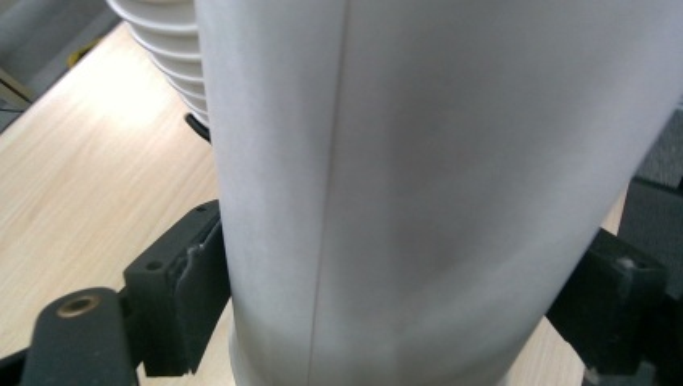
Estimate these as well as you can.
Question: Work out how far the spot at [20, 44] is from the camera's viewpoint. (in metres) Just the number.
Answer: 1.422

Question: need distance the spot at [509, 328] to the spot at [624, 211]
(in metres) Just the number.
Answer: 0.421

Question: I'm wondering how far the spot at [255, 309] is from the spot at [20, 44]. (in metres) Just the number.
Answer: 1.979

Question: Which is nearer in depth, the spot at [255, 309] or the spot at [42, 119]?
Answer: spot at [255, 309]

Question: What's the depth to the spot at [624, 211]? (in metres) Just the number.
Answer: 0.384

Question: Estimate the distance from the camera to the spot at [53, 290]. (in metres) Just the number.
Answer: 0.309

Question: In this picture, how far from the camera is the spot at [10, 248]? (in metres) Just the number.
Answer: 0.327

